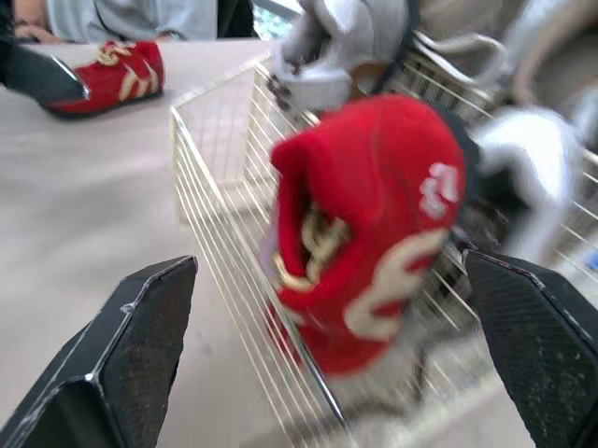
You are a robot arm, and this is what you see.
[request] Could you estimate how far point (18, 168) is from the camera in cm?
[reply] roughly 32.2 centimetres
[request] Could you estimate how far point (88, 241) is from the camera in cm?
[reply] roughly 28.0 centimetres
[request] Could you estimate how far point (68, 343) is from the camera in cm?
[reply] roughly 6.1 centimetres
